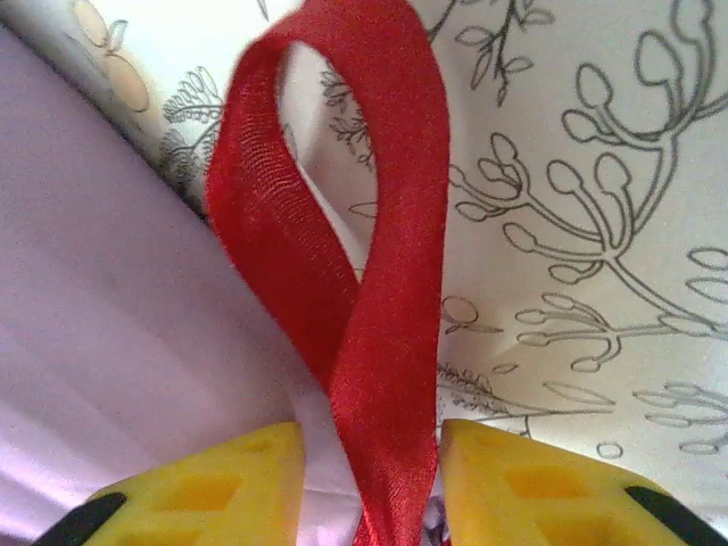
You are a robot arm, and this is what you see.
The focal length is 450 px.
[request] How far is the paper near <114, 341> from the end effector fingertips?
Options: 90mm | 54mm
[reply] 54mm
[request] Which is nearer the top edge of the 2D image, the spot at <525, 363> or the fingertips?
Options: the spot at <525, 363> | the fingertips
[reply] the spot at <525, 363>
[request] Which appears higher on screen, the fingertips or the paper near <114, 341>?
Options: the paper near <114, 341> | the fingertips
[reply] the paper near <114, 341>
